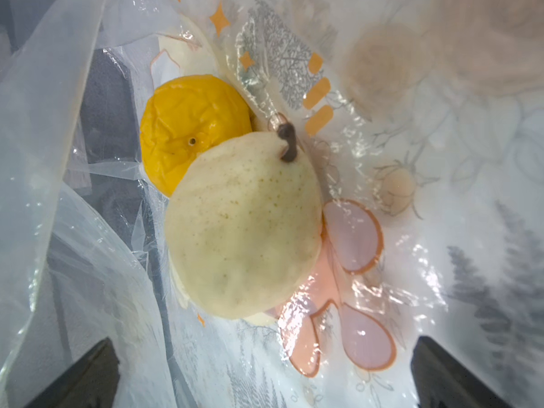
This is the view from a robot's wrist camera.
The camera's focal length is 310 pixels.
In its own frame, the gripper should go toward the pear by 7 millimetres to the left and 15 millimetres up.
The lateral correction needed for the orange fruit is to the left.
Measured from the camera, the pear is 124 millimetres away.
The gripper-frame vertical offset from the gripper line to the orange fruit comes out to 37 millimetres up.
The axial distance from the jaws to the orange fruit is 99 millimetres.
